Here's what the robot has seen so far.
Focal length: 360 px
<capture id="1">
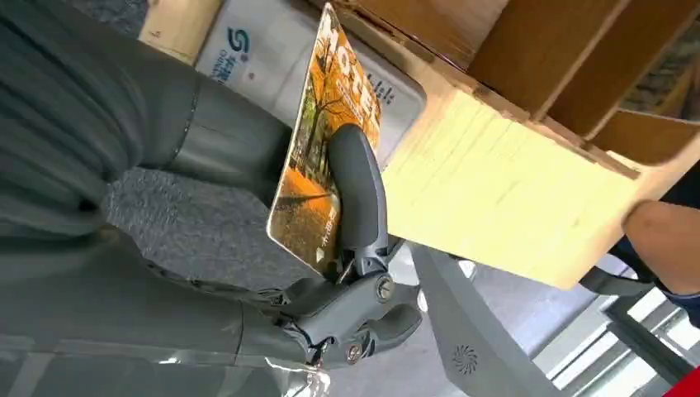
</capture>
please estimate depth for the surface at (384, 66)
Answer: 204 mm
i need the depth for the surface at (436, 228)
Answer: 326 mm
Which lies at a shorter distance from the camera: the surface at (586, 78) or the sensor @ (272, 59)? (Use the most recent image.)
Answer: the surface at (586, 78)
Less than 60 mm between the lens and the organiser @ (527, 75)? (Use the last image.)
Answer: no
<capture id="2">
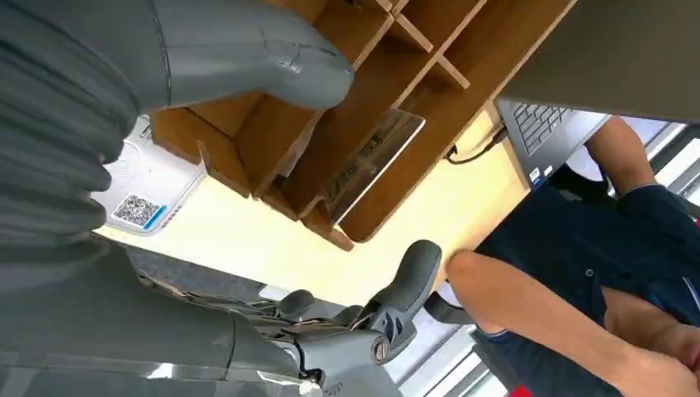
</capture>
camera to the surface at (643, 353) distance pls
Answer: 436 mm
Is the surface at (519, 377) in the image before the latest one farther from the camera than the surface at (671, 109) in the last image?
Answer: yes
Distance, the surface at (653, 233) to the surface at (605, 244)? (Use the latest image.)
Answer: 88 mm
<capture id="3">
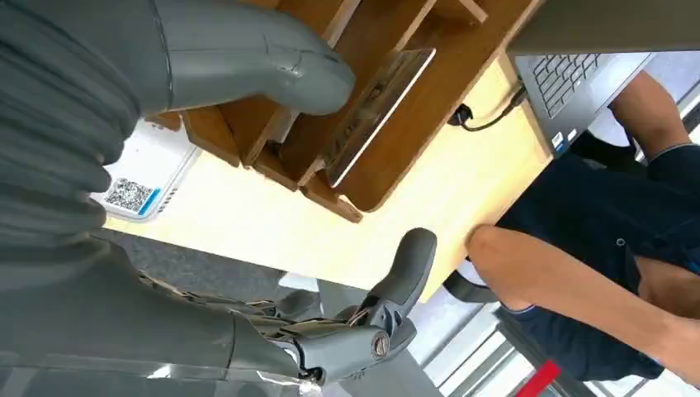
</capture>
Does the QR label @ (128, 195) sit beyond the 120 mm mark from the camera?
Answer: yes
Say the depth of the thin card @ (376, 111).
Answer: 127 mm
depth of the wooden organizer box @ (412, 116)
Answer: 162 mm
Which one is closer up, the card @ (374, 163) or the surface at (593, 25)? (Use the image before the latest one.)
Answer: the card @ (374, 163)
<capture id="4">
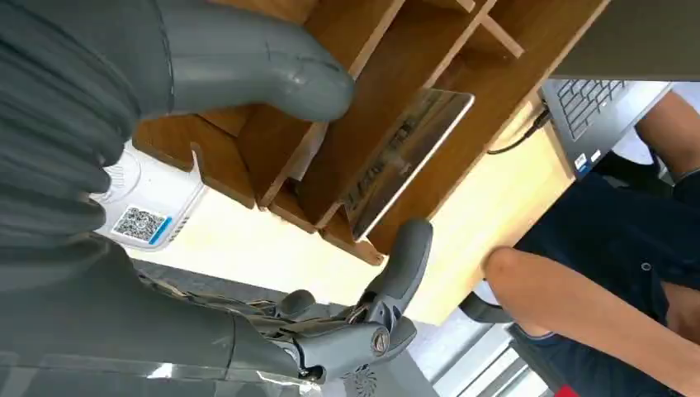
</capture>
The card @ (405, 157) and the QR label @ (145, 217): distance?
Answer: 166 mm
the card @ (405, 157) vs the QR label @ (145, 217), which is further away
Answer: the QR label
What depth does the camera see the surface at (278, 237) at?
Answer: 296 mm
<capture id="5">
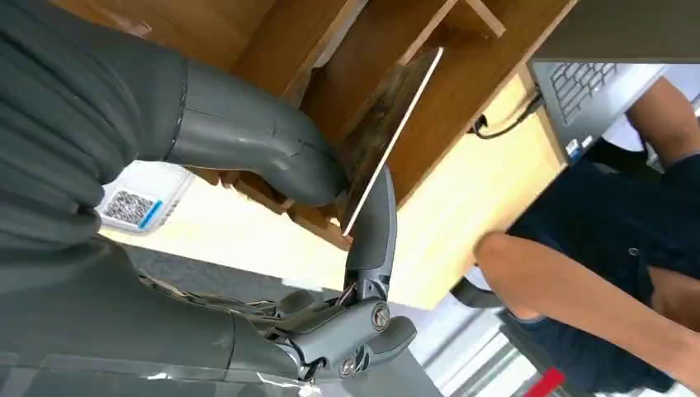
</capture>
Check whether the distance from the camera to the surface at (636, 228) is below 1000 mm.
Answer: yes
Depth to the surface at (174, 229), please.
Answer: 251 mm
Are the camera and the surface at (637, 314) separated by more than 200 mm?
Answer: yes
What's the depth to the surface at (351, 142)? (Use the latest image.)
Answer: 139 mm
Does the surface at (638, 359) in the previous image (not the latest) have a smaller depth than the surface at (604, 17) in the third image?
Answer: no
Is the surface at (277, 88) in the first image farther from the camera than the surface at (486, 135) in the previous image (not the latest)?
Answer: yes
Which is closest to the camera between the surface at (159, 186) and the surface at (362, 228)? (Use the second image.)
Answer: the surface at (362, 228)
